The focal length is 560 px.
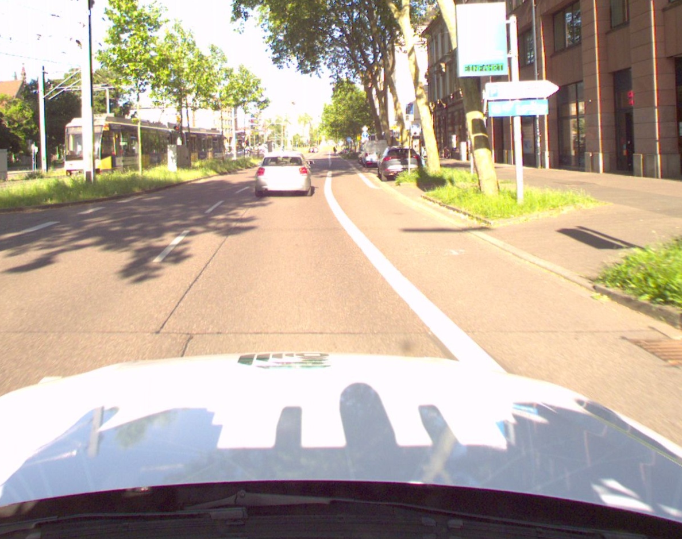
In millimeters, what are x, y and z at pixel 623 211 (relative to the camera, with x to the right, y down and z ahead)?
(5321, -1169, 11384)

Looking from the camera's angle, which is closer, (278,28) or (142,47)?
(142,47)

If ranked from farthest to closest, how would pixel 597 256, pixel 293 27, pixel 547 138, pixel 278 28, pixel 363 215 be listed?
pixel 278 28, pixel 293 27, pixel 547 138, pixel 363 215, pixel 597 256

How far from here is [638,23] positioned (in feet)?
60.4

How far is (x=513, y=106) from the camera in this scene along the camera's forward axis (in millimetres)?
32580

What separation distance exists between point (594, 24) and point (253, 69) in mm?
32356

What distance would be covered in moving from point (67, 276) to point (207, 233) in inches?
138

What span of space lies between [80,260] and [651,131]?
1800 cm

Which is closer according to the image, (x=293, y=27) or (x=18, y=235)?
(x=18, y=235)

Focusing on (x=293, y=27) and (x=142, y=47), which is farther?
(x=293, y=27)

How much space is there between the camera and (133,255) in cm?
777

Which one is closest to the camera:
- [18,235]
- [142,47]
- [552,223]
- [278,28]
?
[18,235]

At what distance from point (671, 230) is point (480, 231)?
11.9 ft

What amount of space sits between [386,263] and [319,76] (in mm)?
43361

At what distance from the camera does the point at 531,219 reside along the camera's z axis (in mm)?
11165

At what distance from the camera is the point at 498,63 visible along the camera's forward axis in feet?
117

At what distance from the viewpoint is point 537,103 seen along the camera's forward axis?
92.4 ft

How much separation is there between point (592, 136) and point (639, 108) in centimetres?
370

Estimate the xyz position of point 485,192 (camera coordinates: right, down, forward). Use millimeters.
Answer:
(3228, -1777, 13143)

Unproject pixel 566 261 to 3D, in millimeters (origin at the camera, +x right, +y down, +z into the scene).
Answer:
(2777, -148, 7531)

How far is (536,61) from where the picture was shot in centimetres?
2764

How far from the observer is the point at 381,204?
1501 cm

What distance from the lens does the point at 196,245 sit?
8.51 m
